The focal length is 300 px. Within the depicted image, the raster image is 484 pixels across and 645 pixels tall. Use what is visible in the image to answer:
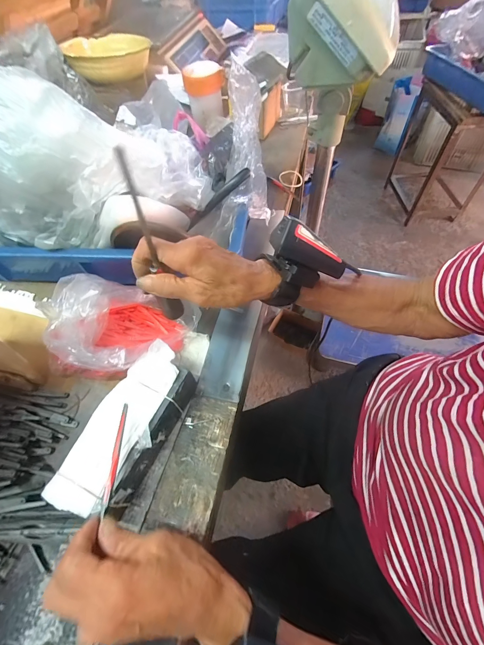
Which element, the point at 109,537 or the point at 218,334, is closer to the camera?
the point at 109,537

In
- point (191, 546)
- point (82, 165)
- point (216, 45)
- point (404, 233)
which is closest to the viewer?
point (191, 546)

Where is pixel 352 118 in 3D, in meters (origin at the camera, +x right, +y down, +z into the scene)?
(0.673, -1.244, 1.801)

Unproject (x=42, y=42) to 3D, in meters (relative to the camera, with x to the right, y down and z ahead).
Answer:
(-0.357, -0.502, 0.528)

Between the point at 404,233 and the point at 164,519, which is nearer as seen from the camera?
the point at 164,519

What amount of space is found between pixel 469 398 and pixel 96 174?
1.244 feet

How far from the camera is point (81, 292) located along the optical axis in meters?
0.329

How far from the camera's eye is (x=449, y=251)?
1.248m

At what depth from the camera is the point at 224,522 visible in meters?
0.795

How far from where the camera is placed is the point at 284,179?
55.9 cm

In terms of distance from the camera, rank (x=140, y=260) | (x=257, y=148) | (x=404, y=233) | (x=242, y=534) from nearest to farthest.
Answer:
(x=140, y=260)
(x=257, y=148)
(x=242, y=534)
(x=404, y=233)

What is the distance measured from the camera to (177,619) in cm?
18.7

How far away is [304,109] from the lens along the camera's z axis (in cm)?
69.0

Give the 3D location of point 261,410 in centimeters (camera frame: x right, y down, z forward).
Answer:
(3.3, 15.0, 50.1)

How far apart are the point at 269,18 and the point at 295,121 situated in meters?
0.689

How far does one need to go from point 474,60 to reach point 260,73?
37.38 inches

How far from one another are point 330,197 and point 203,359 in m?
1.425

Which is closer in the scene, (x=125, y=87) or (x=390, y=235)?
(x=125, y=87)

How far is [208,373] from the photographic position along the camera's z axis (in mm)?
351

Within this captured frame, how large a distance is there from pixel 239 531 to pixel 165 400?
68.6 centimetres

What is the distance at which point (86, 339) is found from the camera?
329mm

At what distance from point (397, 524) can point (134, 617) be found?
0.229 meters

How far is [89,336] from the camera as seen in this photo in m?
0.331
